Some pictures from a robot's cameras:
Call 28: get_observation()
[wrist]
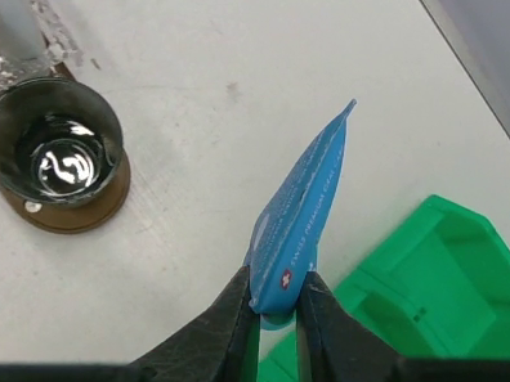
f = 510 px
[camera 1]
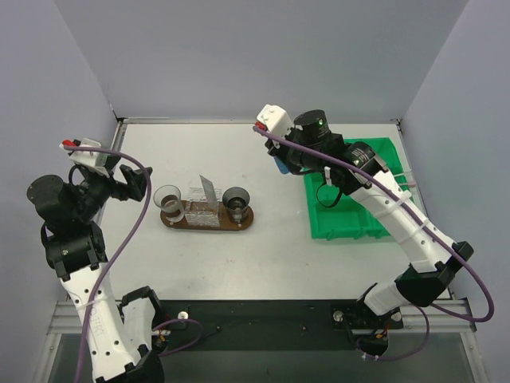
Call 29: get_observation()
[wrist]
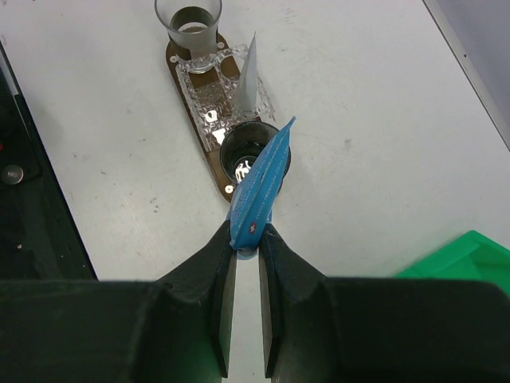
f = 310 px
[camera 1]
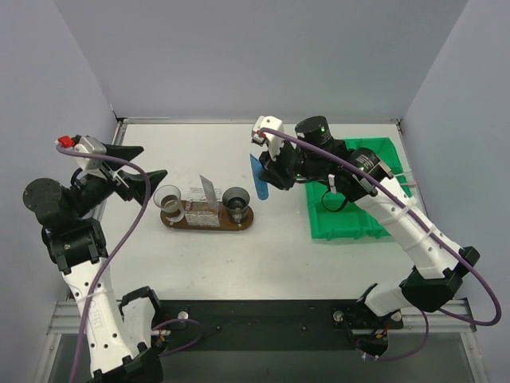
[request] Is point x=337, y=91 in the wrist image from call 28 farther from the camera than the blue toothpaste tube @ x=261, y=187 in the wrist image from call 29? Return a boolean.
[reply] true
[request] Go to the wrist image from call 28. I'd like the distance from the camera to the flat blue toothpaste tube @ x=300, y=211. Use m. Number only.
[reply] 0.096
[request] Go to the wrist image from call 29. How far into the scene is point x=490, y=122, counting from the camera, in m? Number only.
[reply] 0.544
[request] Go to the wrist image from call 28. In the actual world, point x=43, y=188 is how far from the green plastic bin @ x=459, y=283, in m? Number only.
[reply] 0.430
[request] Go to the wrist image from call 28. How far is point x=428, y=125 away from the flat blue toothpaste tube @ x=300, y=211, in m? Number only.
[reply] 0.516
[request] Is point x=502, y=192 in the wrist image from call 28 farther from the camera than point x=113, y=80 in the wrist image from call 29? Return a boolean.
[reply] true
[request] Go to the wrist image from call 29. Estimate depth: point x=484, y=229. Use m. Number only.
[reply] 0.513
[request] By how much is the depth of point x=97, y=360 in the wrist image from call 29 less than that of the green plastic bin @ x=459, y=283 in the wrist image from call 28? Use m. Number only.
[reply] 0.518
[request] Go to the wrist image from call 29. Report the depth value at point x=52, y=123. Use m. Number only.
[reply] 0.485
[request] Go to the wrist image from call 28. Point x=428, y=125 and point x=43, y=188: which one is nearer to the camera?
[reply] point x=43, y=188
